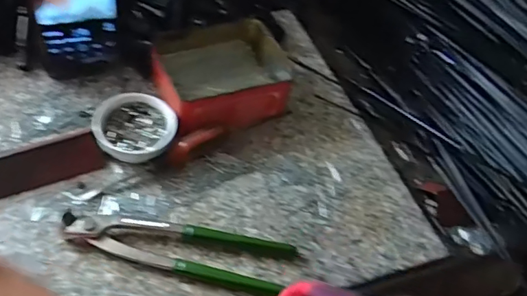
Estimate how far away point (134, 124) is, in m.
0.467
